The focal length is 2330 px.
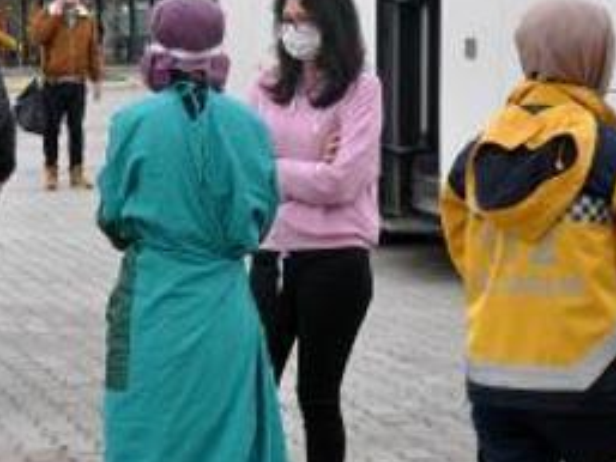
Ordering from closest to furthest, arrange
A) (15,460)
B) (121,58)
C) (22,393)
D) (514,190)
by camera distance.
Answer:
(514,190)
(15,460)
(22,393)
(121,58)

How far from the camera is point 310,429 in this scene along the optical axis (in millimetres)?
7028

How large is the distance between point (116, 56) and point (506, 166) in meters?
58.2

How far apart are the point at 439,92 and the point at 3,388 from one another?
4.87 metres

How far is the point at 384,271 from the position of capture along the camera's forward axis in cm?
1584

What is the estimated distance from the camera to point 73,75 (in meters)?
21.6

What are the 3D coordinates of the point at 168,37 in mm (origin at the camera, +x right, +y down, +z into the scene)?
(-365, -509, 6118)

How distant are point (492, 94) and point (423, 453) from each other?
4.76 m

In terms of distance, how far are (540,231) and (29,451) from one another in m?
4.61

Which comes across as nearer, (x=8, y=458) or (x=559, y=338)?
(x=559, y=338)

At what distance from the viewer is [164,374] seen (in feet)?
19.8

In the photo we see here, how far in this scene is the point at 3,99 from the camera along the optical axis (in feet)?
31.9

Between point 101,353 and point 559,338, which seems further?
point 101,353

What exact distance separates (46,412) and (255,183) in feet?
13.8

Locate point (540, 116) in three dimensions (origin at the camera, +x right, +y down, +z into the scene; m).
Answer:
(0.49, -0.24, 4.92)

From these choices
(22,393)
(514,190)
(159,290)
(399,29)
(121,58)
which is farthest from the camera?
(121,58)

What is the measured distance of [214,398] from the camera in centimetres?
607

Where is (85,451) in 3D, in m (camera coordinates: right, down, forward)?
(-0.88, 0.87, 9.13)

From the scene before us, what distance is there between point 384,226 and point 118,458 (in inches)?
393

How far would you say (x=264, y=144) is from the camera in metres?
6.14

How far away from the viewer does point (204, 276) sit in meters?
6.04

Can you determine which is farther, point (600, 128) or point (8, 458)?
point (8, 458)

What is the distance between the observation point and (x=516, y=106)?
16.3 ft
